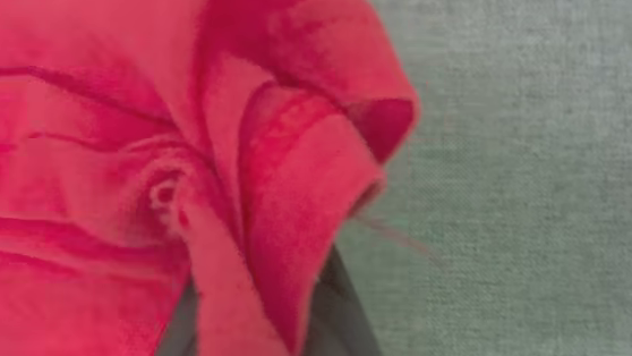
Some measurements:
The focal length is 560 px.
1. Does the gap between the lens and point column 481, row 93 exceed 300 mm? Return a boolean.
false
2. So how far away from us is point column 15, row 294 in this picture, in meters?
0.150
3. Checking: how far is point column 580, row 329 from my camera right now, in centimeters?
15.3
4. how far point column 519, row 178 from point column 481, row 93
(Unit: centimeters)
2.4
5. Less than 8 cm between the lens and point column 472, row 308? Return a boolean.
false
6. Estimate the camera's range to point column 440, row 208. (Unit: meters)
0.153
